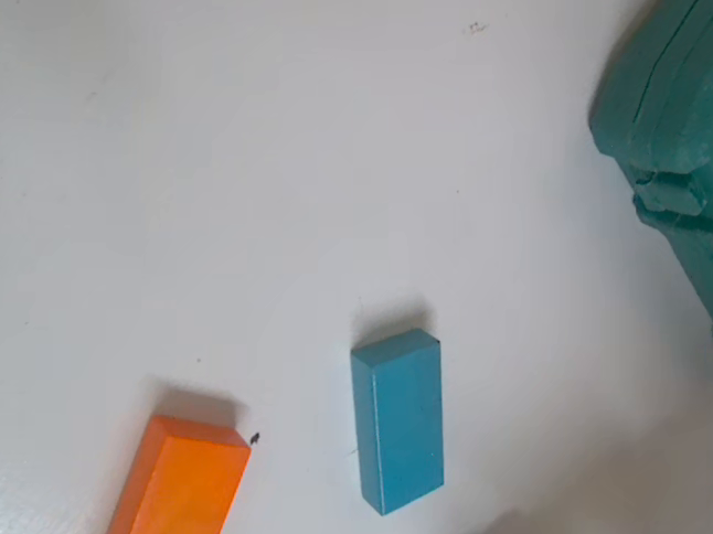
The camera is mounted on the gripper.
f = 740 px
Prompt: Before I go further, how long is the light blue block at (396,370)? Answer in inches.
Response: Measured end to end, the light blue block at (396,370) is approximately 2.4 in.

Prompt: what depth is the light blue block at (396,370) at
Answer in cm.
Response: The distance between the lens and the light blue block at (396,370) is 25.6 cm.

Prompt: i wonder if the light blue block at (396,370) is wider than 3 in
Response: No

